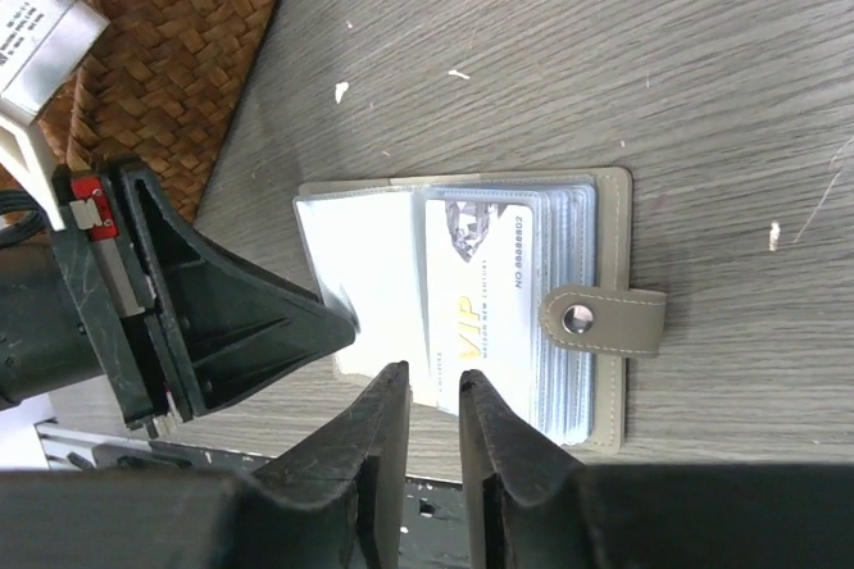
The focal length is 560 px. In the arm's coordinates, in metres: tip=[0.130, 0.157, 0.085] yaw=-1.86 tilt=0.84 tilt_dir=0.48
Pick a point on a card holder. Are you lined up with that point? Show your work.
Card holder: pixel (603, 319)
Going straight down, the gripper lands at: (536, 326)
Gap right in the image ≈ 0.023 m
Gap up in the image ≈ 0.007 m
Image right, in the arm's axes = (cos(yaw), sin(yaw)) = (cos(-1.86), sin(-1.86)) = (-0.285, -0.958)
Image up, in the arm's axes = (-sin(yaw), cos(yaw)) = (0.958, -0.285)
Move = gap right × image right + gap up × image up = 0.023 × (-0.285, -0.958) + 0.007 × (0.958, -0.285) = (0.000, -0.024) m
Target = tip + move = (0.130, 0.157) + (0.000, -0.024) = (0.130, 0.133) m
Distance to move = √(0.000² + (-0.024)²) = 0.024 m
Lined up (within 0.02 m)? 0.024 ≥ 0.02, so no
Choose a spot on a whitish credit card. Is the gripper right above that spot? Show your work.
Whitish credit card: pixel (482, 317)
Going straight down, the gripper lands at: (536, 326)
Gap right in the image ≈ -0.023 m
Gap up in the image ≈ -0.001 m
Image right, in the arm's axes = (cos(yaw), sin(yaw)) = (cos(-1.86), sin(-1.86)) = (-0.285, -0.958)
Image up, in the arm's axes = (-sin(yaw), cos(yaw)) = (0.958, -0.285)
Move = gap right × image right + gap up × image up = -0.023 × (-0.285, -0.958) + (-0.001) × (0.958, -0.285) = (0.006, 0.022) m
Target = tip + move = (0.130, 0.157) + (0.006, 0.022) = (0.136, 0.179) m
Distance to move = √(0.006² + 0.022²) = 0.023 m
Lined up (within 0.02 m)? 0.023 ≥ 0.02, so no
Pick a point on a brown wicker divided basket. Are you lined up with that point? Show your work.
Brown wicker divided basket: pixel (145, 101)
Going straight down, the gripper lands at: (536, 326)
Gap right in the image ≈ -0.185 m
Gap up in the image ≈ 0.078 m
Image right, in the arm's axes = (cos(yaw), sin(yaw)) = (cos(-1.86), sin(-1.86)) = (-0.285, -0.958)
Image up, in the arm's axes = (-sin(yaw), cos(yaw)) = (0.958, -0.285)
Move = gap right × image right + gap up × image up = -0.185 × (-0.285, -0.958) + 0.078 × (0.958, -0.285) = (0.127, 0.155) m
Target = tip + move = (0.130, 0.157) + (0.127, 0.155) = (0.257, 0.312) m
Distance to move = √(0.127² + 0.155²) = 0.200 m
Lined up (within 0.02 m)? 0.200 ≥ 0.02, so no
